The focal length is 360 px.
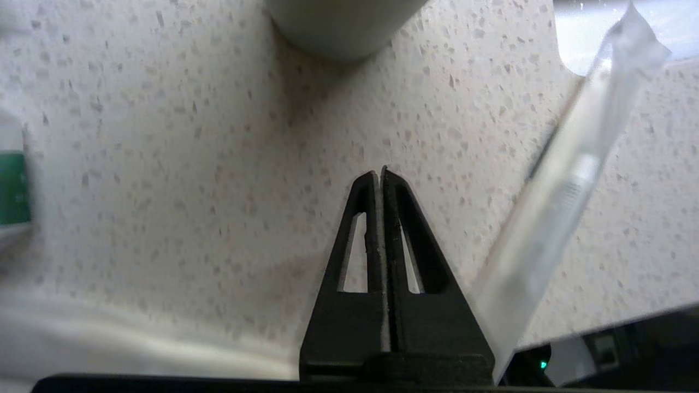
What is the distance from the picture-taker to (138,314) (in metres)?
0.158

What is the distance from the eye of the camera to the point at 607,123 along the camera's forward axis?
0.161m

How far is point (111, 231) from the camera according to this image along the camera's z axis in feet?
0.504

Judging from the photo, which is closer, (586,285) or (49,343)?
(49,343)

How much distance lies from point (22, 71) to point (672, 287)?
0.324 m

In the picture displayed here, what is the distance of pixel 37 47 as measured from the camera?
14.3 centimetres

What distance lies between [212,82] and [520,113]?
0.464 feet

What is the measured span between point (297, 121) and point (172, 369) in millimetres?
123

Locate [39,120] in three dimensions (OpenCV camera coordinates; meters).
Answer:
(-0.128, -0.033, 0.146)

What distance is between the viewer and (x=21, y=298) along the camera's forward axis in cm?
14.8

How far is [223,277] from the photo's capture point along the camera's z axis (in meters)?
0.161

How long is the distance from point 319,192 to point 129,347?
10.7 centimetres

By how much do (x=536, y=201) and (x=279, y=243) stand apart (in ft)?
0.390

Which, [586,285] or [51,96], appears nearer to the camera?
[51,96]

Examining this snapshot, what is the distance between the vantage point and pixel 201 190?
0.156m

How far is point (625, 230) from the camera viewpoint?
0.178 metres

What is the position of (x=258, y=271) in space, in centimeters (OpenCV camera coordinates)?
(-4.1, 3.2, 16.2)

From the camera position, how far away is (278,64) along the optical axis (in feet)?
0.506

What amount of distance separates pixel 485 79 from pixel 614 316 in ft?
0.464

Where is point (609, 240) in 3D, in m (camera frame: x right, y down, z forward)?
(0.134, 0.021, 0.178)
